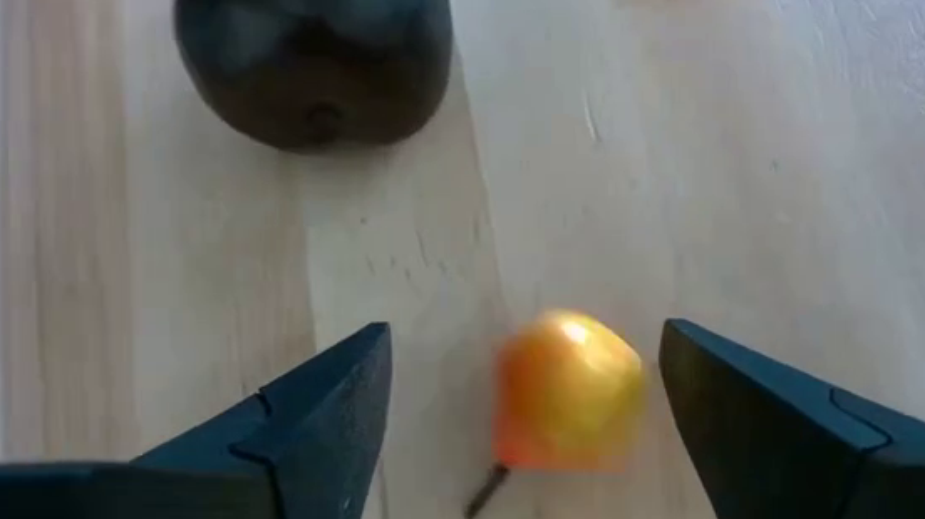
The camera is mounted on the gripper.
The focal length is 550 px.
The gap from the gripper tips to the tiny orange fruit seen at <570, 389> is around 1 centimetre.
